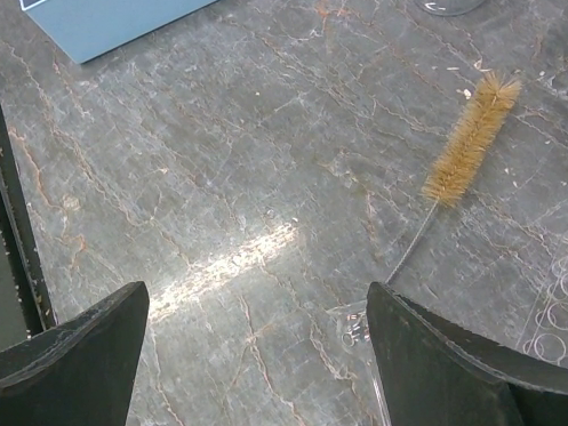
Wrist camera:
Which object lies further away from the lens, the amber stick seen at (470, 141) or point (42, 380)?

the amber stick seen at (470, 141)

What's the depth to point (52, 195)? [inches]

14 in

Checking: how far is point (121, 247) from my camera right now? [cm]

34 cm

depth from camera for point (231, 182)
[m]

0.34 m

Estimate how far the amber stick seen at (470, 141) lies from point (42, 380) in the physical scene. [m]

0.29 m

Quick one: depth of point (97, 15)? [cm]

37 cm

